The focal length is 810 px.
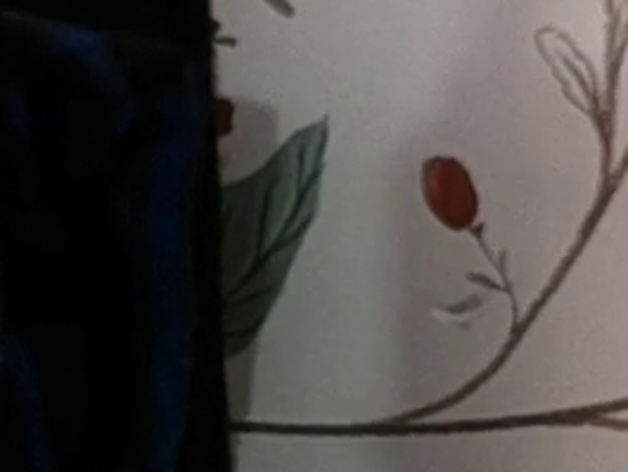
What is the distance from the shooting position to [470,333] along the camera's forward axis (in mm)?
86

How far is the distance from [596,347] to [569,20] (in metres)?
0.03

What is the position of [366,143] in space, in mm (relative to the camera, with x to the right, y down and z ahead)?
(6, -10, 88)

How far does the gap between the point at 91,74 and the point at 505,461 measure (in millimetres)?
60

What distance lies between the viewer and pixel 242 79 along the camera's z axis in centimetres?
9.3

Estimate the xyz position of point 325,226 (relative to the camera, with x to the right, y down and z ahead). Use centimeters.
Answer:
(0.1, -0.1, 9.1)

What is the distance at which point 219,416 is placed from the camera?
0.306 ft

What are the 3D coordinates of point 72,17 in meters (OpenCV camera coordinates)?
(-0.025, -0.023, 0.081)

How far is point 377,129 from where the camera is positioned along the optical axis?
3.45 inches

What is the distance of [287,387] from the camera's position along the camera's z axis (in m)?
0.09

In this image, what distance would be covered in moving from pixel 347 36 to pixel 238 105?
15 mm

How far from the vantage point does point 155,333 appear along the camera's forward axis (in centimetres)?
7.7

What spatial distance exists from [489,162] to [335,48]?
21mm

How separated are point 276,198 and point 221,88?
0.048ft

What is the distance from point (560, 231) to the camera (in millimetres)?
82

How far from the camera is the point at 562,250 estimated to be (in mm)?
82

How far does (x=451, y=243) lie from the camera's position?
0.09m

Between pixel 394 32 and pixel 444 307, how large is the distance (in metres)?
0.03
